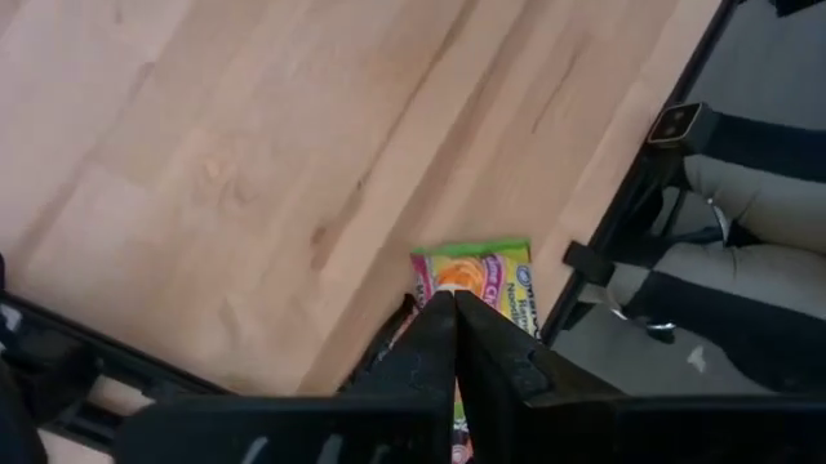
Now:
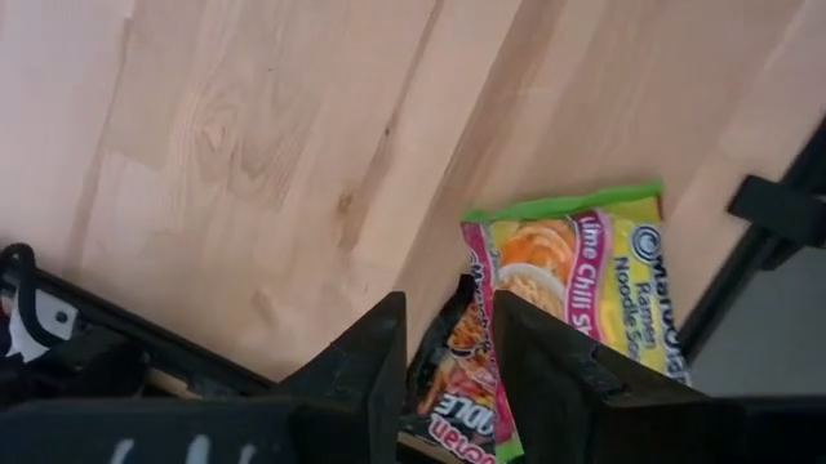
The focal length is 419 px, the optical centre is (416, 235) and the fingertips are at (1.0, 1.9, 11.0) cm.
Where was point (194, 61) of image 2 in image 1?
[206, 107]
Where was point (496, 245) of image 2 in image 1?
[435, 271]
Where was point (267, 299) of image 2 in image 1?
[233, 310]
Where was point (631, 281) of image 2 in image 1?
[516, 298]
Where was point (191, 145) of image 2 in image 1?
[189, 171]
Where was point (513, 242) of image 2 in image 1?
[446, 269]
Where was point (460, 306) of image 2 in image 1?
[402, 317]
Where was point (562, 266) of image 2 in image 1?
[477, 286]
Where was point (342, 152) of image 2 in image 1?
[322, 195]
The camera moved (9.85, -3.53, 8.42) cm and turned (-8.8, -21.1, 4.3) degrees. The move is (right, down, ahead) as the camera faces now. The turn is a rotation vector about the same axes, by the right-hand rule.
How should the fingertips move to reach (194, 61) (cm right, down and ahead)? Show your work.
In image 1: (206, 107)
Lens distortion: small
Corrected for the turn = (206, 107) rotated by (8.8, 21.1, -4.3) degrees = (359, 61)
Parallax in x = 359 - 194 = 165 px
Pixels from centre = 359 - 416 = -57 px
Depth = (focal length · move right - pixels from centre · move ahead) / parallax = (419 · 9.85 - (-57) · 8.42) / 165 = (4127.15 - (-479.94)) / 165 = 4607.09 / 165 = 27.9 cm
Right of the camera ≈ -15.0 cm
Down from the camera ≈ -11.8 cm
Offset = (right, down, depth) - fingertips = (-15.0, -11.8, 27.9) - (1.0, 1.9, 11.0) = (-16.0, -13.7, 16.9) cm
If I closed now, would that point be between the fingertips? no
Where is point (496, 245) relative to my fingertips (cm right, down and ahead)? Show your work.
In image 1: (435, 271)
Lens distortion: small
Corrected for the turn = (435, 271) rotated by (8.8, 21.1, -4.3) degrees = (600, 198)
Parallax in x = 600 - 496 = 104 px
Pixels from centre = 600 - 416 = 184 px
Depth = (focal length · move right - pixels from centre · move ahead) / parallax = (419 · 9.85 - 184 · 8.42) / 104 = (4127.15 - 1549.28) / 104 = 2577.87 / 104 = 24.8 cm
Right of the camera = (x - centre x) · depth / focal length = (496 - 416) · 24.8 / 419 = 4.7 cm
Down from the camera = (y - centre y) · depth / focal length = (245 - 235) · 24.8 / 419 = 0.6 cm
Offset = (right, down, depth) - fingertips = (4.7, 0.6, 24.8) - (1.0, 1.9, 11.0) = (3.7, -1.3, 13.8) cm
If I closed now, would that point be between the fingertips? no
